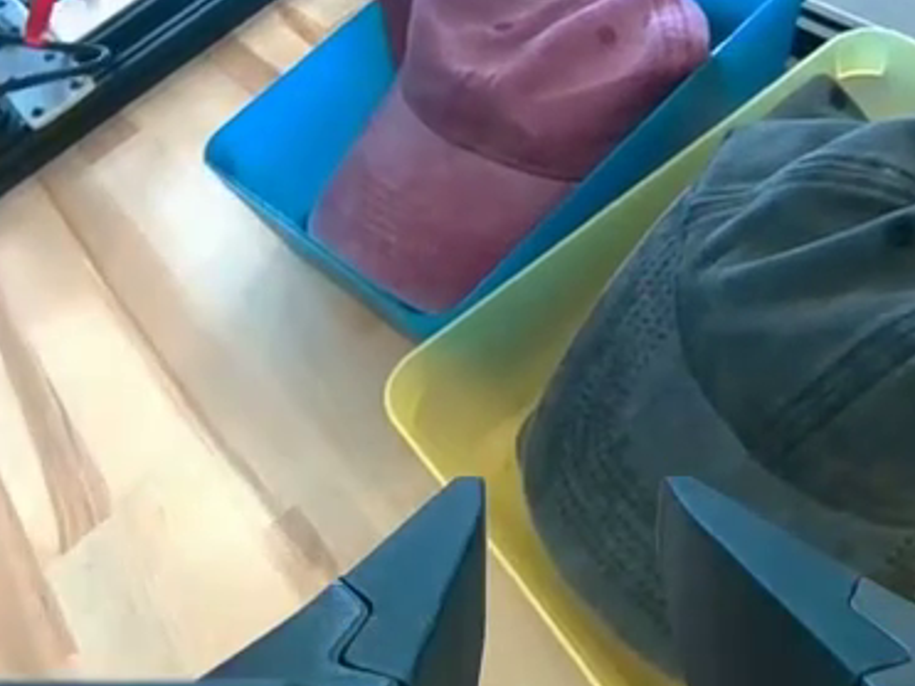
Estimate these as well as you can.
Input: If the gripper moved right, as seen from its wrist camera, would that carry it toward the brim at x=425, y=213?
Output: no
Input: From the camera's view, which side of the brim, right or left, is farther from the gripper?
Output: left
